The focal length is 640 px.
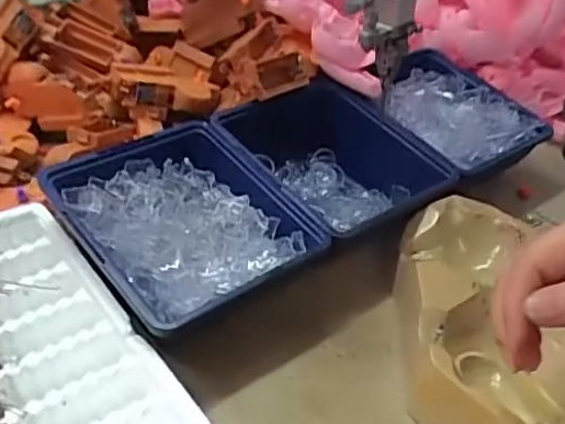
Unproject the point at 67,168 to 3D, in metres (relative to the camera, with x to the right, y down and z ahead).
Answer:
(-0.158, -0.032, 0.473)

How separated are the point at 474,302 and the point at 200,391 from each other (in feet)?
0.627

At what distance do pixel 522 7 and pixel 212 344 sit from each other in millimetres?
506

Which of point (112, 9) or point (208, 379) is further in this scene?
point (112, 9)

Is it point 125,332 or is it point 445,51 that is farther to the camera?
point 445,51

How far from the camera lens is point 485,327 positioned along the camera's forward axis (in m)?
0.424

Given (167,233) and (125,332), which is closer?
(125,332)

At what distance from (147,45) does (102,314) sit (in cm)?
40.0

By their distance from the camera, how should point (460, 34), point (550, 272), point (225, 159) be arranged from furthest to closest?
point (460, 34)
point (225, 159)
point (550, 272)

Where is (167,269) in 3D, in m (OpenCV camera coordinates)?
(-0.073, 0.036, 0.406)

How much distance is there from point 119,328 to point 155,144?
0.556 ft

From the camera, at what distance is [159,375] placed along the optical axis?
36.5 cm

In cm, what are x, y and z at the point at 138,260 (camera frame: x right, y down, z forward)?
(-9.3, 3.2, 41.7)

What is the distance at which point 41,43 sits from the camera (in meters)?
0.637

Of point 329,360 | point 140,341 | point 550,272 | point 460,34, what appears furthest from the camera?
point 460,34

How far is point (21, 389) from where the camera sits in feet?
1.213

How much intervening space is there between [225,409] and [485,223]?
0.243m

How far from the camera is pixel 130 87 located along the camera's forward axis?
0.589 m

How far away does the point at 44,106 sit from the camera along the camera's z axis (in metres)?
0.598

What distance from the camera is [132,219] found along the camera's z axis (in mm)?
454

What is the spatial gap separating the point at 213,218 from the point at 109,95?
0.699ft

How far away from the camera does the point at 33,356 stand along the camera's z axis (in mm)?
376

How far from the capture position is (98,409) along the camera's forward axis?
0.360 m
